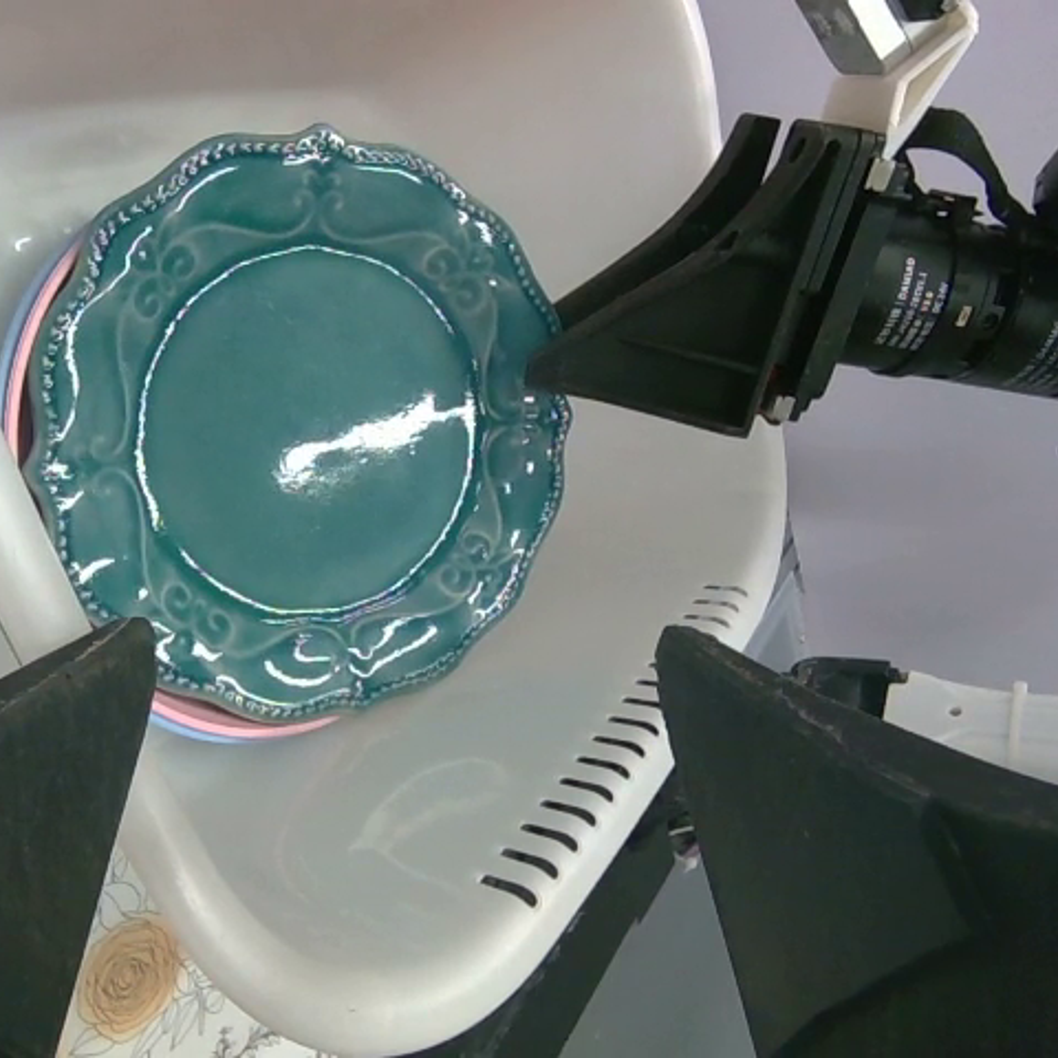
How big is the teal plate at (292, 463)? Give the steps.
Physical size ≈ 19.6 cm
Edge pixels: (181, 691), (414, 155)
Apparent size = √((414 - 181)² + (691 - 155)²) = 584 px
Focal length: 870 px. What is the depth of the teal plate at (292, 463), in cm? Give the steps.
Depth = focal length × physical size / apparent size = 870 × 19.6 / 584 = 29.2 cm
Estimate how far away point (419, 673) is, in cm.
33.5
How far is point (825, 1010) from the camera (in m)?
0.09
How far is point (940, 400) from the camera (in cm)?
69.6
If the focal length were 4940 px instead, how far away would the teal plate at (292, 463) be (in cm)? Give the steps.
Depth = focal length × physical size / apparent size = 4940 × 19.6 / 584 = 165.8 cm
